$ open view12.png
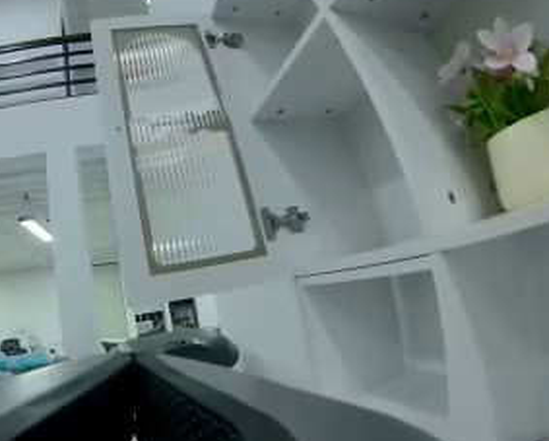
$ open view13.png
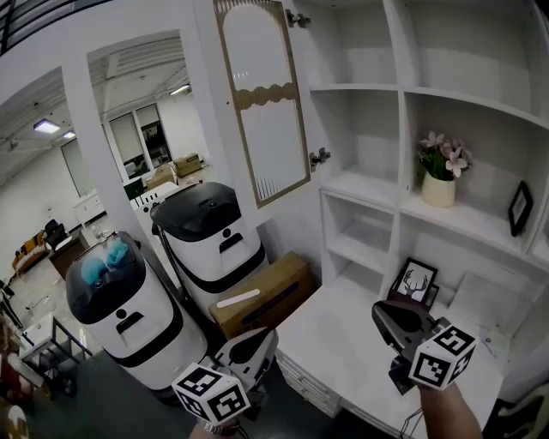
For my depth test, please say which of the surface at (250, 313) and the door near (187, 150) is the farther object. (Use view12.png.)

It's the surface at (250, 313).

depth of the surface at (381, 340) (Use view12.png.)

I'd say 60.9 centimetres.

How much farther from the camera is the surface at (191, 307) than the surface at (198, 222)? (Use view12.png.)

570.5 centimetres more distance.

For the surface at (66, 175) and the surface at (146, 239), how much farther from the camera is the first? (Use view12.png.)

By about 112.6 centimetres.

